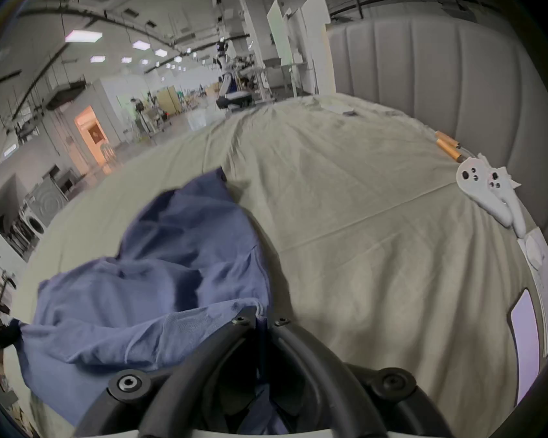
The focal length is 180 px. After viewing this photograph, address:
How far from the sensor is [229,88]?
305.2 centimetres

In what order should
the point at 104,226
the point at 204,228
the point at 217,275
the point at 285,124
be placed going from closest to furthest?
1. the point at 217,275
2. the point at 204,228
3. the point at 104,226
4. the point at 285,124

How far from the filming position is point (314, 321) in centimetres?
13.4

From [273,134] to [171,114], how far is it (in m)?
6.954

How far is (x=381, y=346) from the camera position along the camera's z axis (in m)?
0.106

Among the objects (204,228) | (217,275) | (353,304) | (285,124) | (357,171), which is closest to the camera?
(353,304)

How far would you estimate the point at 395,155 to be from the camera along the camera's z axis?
287 mm

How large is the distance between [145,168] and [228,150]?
33.4 cm

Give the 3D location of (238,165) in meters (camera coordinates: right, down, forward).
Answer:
(-0.068, -0.104, 0.344)

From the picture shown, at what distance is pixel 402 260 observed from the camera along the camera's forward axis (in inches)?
6.08

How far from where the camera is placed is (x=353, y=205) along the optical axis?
0.719ft

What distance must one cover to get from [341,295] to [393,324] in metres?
0.055

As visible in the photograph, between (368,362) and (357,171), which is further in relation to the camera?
(357,171)

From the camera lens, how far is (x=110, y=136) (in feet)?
14.028

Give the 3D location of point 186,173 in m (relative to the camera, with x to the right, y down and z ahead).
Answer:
(-0.194, -0.105, 0.376)

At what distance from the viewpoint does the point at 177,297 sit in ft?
0.467

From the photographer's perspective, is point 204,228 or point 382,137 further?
point 382,137

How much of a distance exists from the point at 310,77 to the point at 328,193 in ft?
11.714

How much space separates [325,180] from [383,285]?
0.554 feet

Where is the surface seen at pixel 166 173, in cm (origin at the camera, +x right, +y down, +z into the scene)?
(-27.3, -12.1, 41.1)

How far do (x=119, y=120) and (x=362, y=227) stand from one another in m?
7.433

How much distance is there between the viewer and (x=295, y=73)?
311.8 cm

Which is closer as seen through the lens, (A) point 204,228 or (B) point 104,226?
(A) point 204,228
